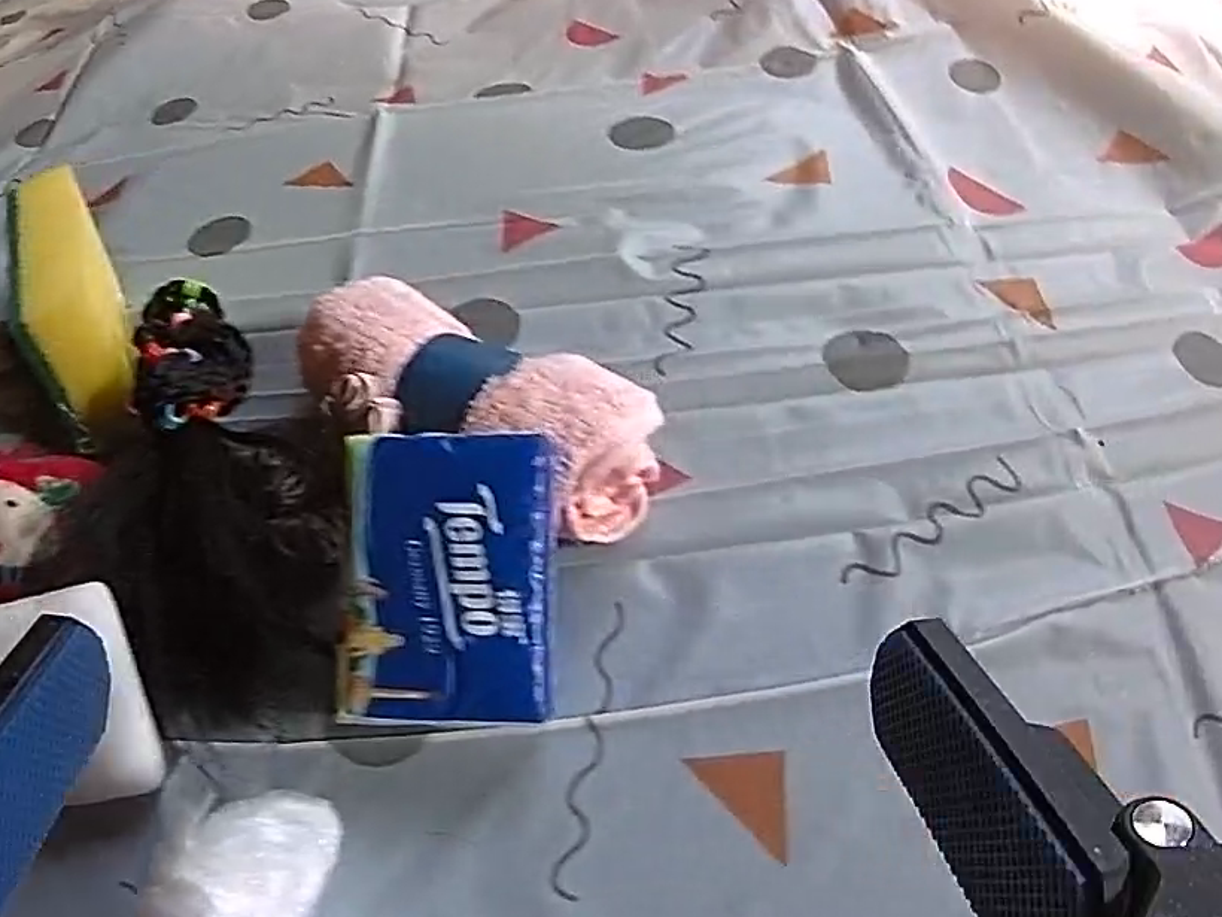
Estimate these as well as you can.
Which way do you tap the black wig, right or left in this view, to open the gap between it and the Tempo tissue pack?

left

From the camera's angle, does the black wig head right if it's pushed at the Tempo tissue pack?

yes

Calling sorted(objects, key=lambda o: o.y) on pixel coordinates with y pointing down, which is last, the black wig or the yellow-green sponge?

the black wig

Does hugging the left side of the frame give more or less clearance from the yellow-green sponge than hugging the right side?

less

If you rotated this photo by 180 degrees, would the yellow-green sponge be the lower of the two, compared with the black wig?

yes

